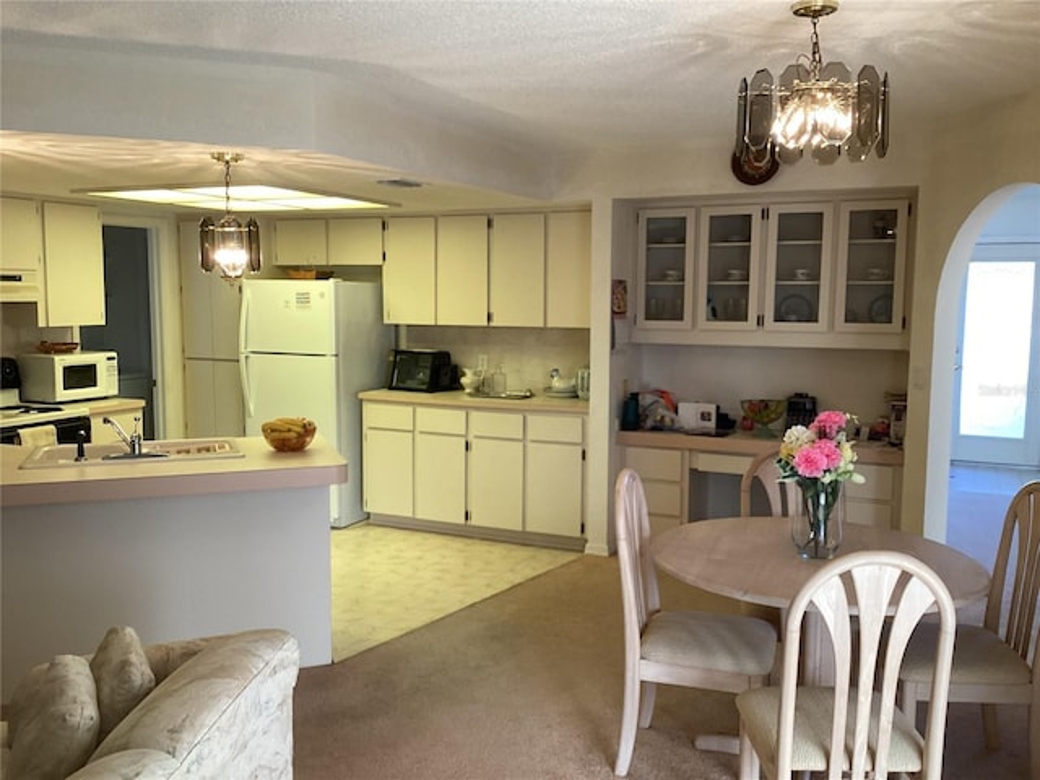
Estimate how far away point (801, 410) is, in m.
5.482
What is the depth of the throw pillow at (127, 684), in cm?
217.6
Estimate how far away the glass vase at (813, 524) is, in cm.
296.9
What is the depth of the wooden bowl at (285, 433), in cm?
395.1
